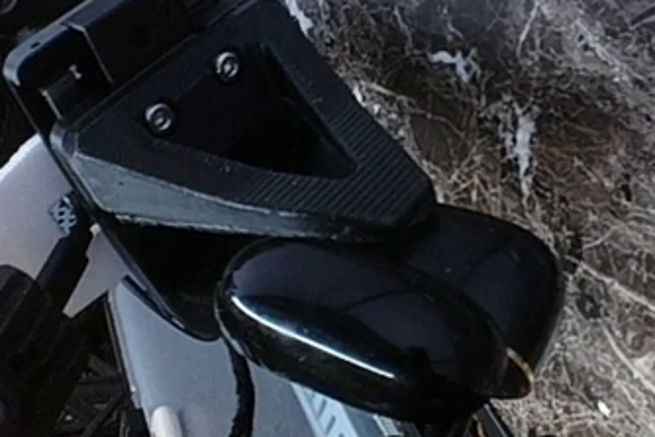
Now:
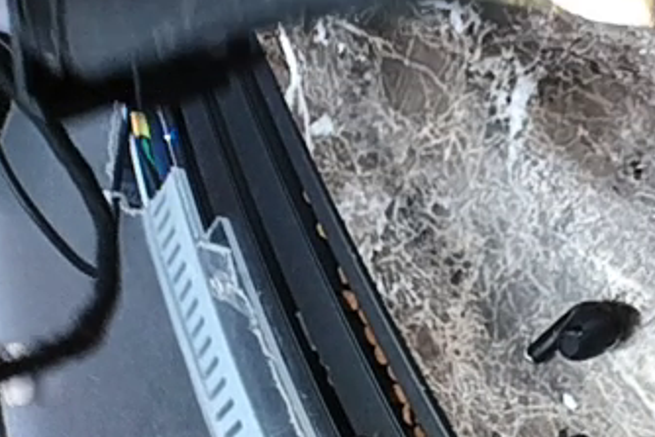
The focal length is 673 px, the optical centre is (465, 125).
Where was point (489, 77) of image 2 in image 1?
[495, 121]
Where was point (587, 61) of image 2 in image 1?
[571, 95]
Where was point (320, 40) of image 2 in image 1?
[359, 103]
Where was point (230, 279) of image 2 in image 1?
hidden
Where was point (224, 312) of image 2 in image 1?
hidden
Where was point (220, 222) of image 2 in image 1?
hidden
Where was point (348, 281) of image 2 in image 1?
hidden
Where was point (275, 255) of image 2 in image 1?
hidden
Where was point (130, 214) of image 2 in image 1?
hidden
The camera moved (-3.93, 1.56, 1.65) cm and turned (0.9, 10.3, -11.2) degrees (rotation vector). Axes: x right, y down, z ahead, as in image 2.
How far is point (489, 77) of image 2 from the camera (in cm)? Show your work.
Same point in image 1: (495, 121)
Lens distortion: small
With the camera's turn undone = (495, 121) rotated by (-0.9, -10.3, 11.2) degrees = (373, 126)
Parallax in x = 373 − 489 = -116 px
Pixels from centre = 373 − 465 = -92 px
Depth = (focal length × move right − pixels from centre × move ahead) / parallax = (673 × (-3.93) − (-92) × 1.65) / (-116) = (-2644.89 − (-151.8)) / (-116) = -2493.09 / (-116) = 21.5 cm
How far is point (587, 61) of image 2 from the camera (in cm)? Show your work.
Same point in image 1: (571, 95)
Lens distortion: small
With the camera's turn undone = (571, 95) rotated by (-0.9, -10.3, 11.2) degrees = (453, 115)
Parallax in x = 453 − 587 = -134 px
Pixels from centre = 453 − 465 = -12 px
Depth = (focal length × move right − pixels from centre × move ahead) / parallax = (673 × (-3.93) − (-12) × 1.65) / (-134) = (-2644.89 − (-19.8)) / (-134) = -2625.09 / (-134) = 19.6 cm
